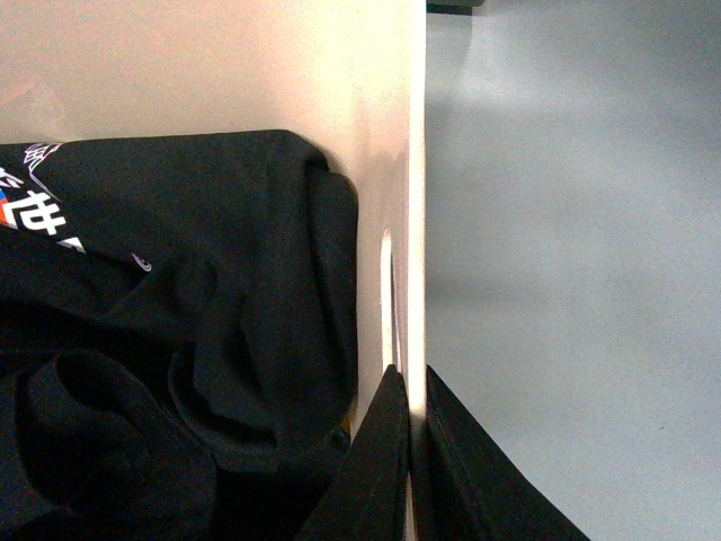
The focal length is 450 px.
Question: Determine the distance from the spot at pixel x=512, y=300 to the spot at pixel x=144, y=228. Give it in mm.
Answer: 278 mm

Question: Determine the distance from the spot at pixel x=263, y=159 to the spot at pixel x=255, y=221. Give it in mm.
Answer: 33 mm

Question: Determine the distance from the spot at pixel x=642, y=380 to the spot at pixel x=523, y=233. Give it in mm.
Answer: 157 mm

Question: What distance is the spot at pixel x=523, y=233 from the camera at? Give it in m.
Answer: 0.378 m

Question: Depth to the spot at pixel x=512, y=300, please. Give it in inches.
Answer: 14.6 in

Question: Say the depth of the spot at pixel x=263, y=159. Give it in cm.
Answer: 23.3 cm

